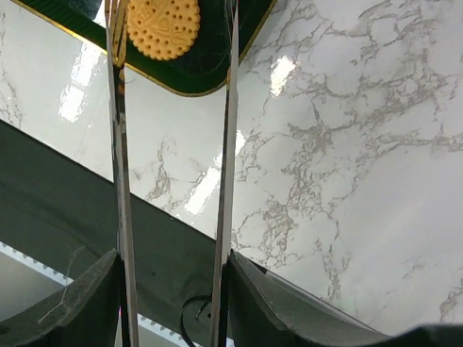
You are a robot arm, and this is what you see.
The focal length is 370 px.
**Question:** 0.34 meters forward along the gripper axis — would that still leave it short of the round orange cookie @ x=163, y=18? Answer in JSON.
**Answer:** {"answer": false}

